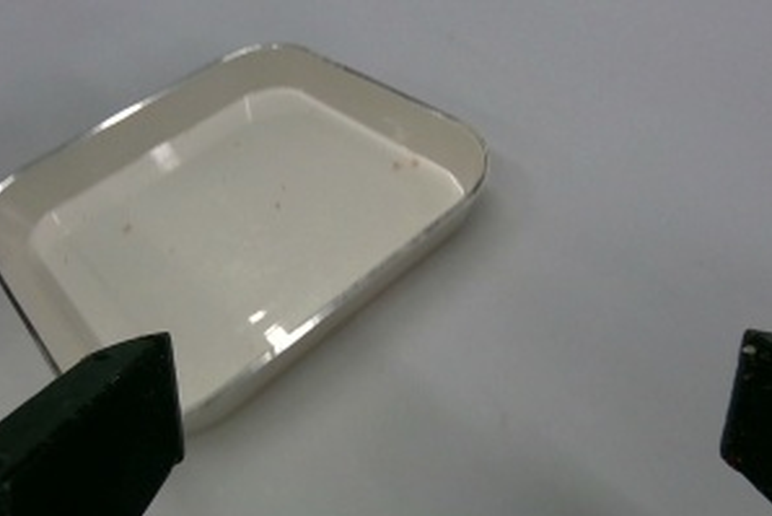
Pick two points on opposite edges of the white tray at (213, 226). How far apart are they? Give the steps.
Real span ≈ 15.2 cm
Edges: (41, 343), (417, 104)
Span in pixels = √((417 - 41)² + (343 - 104)²) = 446 px
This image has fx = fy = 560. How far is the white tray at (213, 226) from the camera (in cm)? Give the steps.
Distance from the camera = focal length · real span / span in pixels = 560 · 15.2 / 446 = 19.1 cm
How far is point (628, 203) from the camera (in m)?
0.188
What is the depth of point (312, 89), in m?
0.248
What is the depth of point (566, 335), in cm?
16.0
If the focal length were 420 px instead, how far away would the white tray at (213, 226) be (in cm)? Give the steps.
Distance from the camera = focal length · real span / span in pixels = 420 · 15.2 / 446 = 14.3 cm
